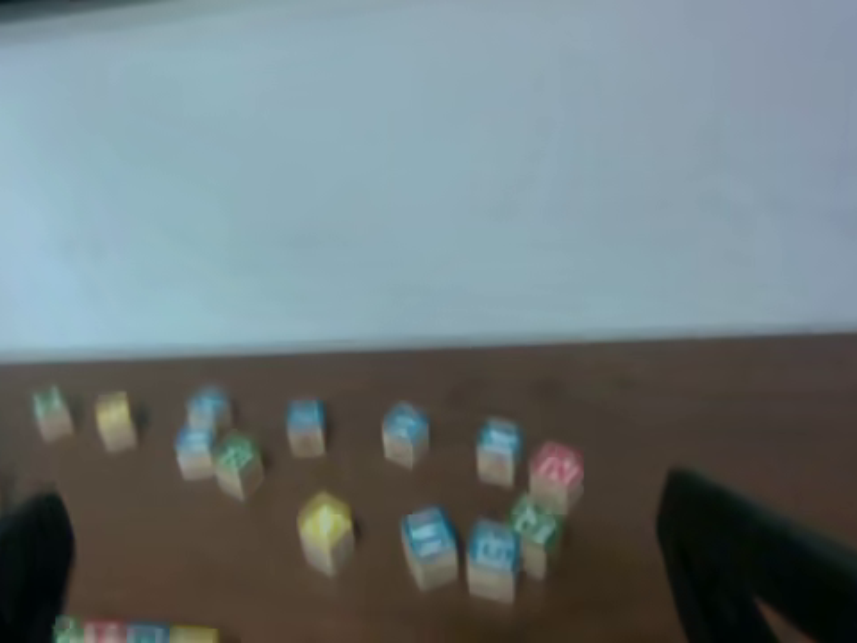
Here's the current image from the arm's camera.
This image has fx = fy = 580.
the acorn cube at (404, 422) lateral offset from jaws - right: 4.5 cm
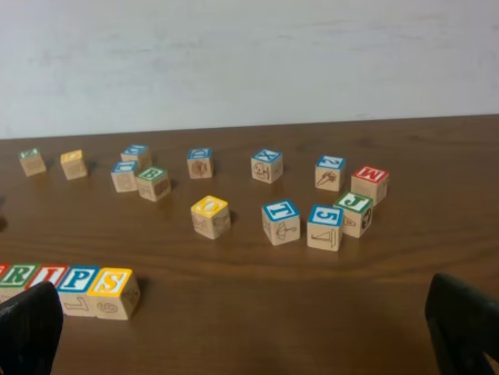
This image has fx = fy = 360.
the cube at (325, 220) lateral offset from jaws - right: 8.1 cm
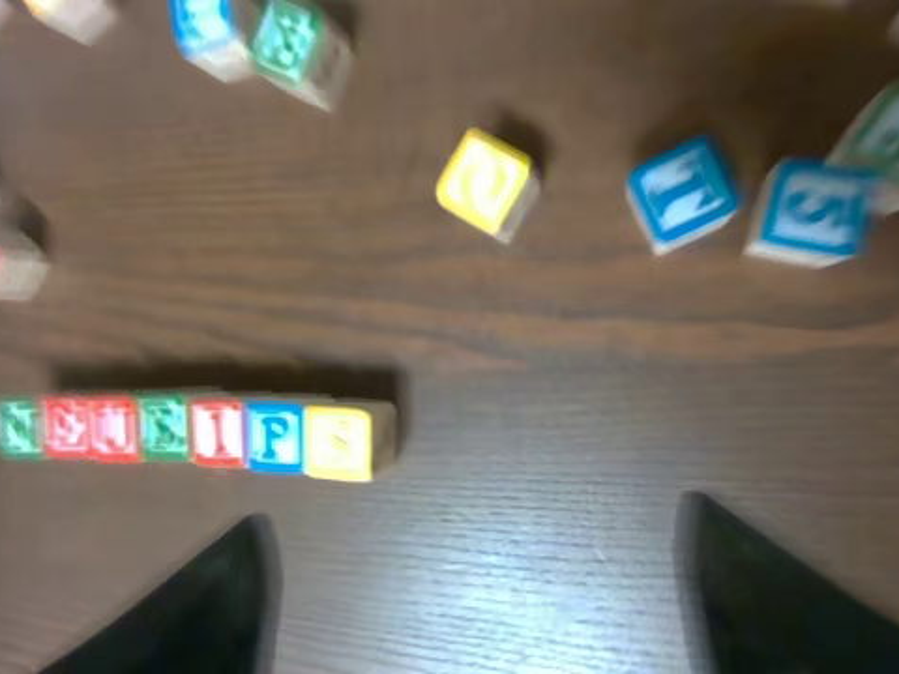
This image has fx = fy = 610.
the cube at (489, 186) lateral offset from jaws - right: 1.1 cm
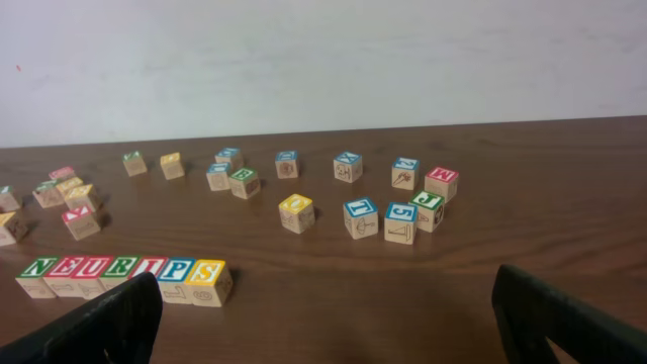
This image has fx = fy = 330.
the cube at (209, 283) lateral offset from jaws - left: 9.8 cm
